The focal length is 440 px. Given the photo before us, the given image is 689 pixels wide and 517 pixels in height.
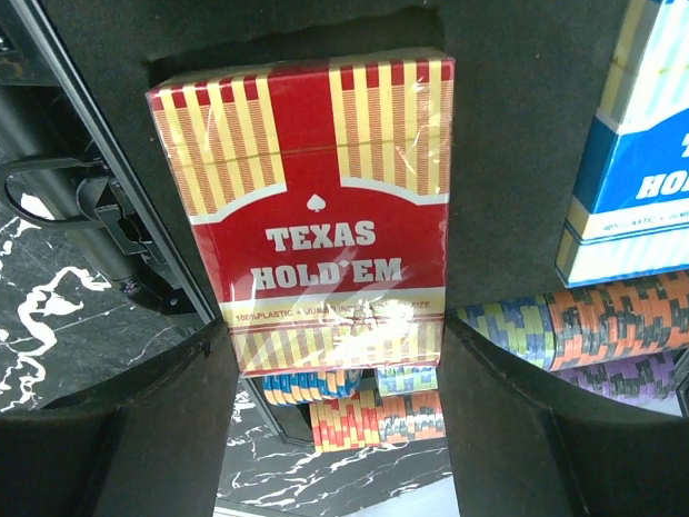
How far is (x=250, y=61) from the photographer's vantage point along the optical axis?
9.6 cm

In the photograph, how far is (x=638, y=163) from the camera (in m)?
0.113

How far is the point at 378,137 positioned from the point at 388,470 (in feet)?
1.320

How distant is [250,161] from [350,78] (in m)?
0.029

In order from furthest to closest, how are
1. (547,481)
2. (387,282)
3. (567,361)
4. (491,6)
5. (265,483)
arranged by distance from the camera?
(265,483) > (567,361) > (387,282) > (491,6) > (547,481)

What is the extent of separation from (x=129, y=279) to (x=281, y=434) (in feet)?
0.362

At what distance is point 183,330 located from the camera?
0.240m

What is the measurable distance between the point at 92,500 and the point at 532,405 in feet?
0.224

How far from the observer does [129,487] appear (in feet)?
0.221

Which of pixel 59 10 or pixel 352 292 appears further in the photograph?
pixel 352 292

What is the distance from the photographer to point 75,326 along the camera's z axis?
9.19 inches

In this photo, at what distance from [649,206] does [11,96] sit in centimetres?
18.8

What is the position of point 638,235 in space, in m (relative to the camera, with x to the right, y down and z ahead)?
(0.089, -0.007, 0.131)

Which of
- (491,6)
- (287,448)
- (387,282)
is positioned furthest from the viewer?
(287,448)

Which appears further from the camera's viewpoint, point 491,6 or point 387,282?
point 387,282

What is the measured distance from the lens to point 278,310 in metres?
0.125

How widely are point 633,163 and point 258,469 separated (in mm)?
386

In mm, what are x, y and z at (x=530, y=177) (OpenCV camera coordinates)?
(53, -23, 123)

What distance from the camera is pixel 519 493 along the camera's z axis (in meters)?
0.075

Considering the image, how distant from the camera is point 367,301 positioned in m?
0.124

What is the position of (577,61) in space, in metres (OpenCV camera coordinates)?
(0.054, -0.046, 0.101)

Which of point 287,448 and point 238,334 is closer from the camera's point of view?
point 238,334

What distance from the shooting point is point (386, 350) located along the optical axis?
0.133 m
